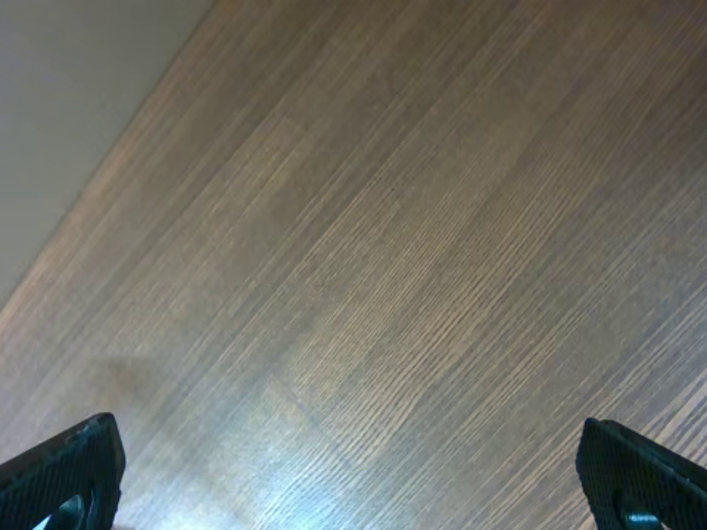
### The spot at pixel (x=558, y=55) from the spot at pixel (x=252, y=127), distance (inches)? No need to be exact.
~10 inches

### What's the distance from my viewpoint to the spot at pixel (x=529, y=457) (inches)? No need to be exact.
~12 inches

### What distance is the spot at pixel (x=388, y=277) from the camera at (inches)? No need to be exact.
~14 inches

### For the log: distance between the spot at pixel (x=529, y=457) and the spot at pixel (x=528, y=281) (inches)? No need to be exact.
~4 inches

